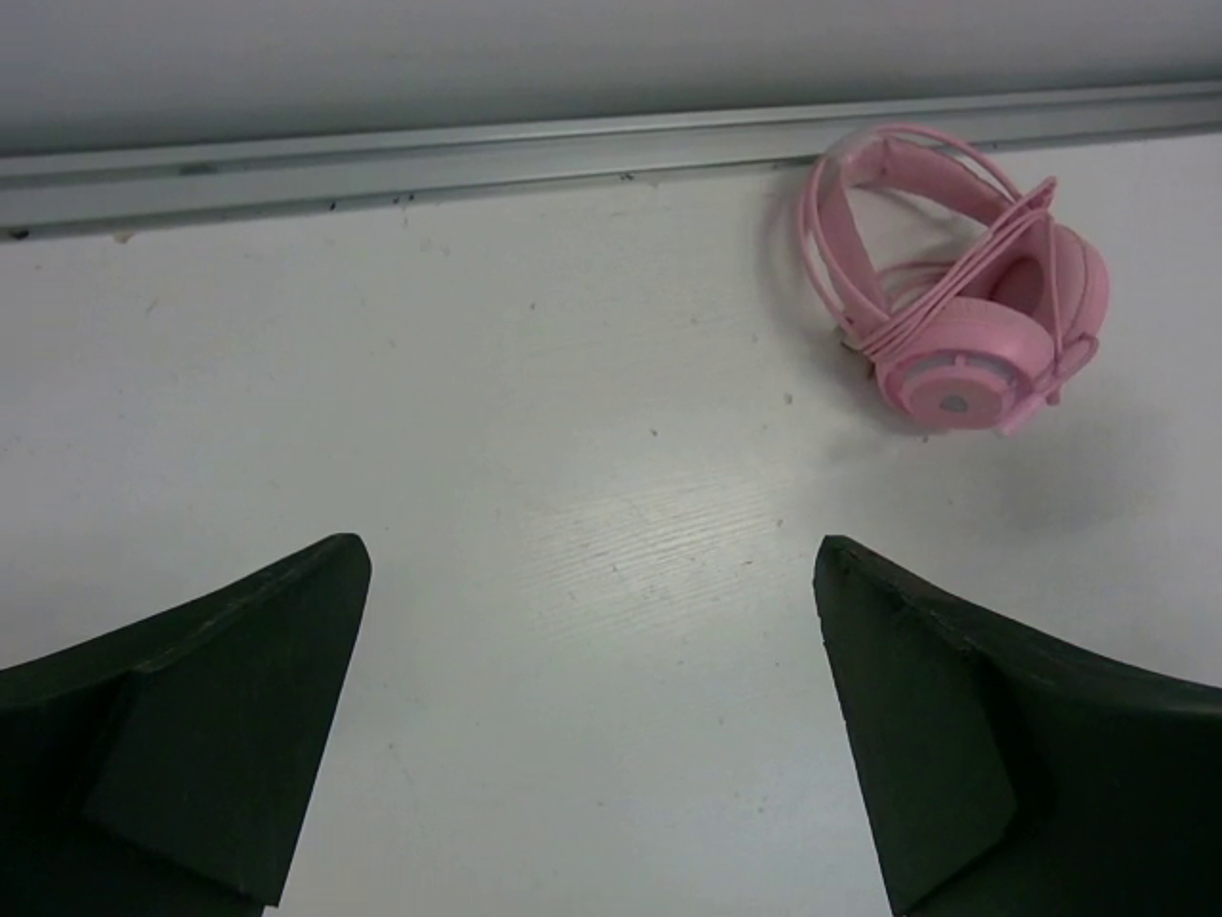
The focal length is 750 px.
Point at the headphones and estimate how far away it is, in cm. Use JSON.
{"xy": [974, 342], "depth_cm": 43.1}
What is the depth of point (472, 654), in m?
0.428
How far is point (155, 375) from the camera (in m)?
0.407
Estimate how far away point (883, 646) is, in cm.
11.1
